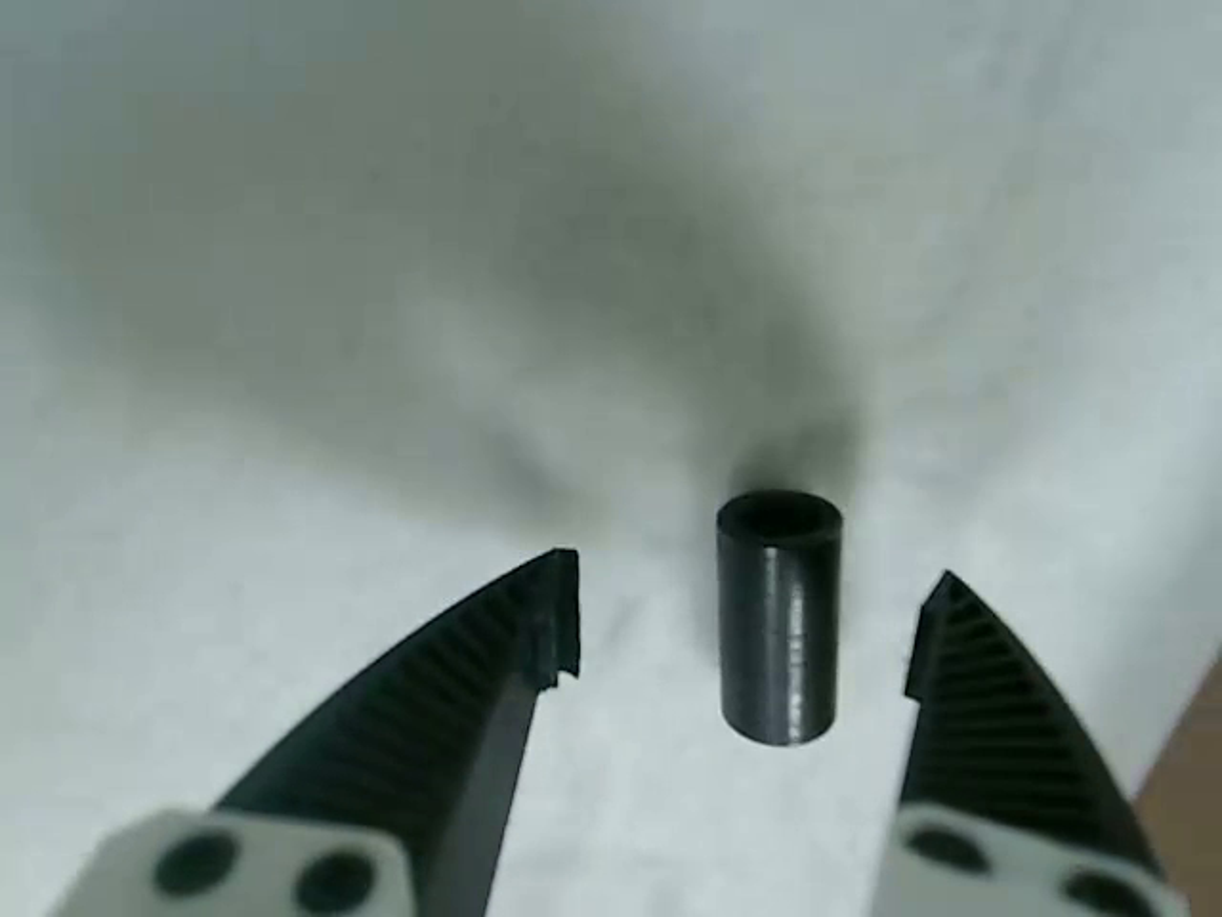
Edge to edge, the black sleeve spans 1.8 cm.
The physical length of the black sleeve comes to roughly 4.2 cm.
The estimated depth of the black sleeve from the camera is 13.1 cm.
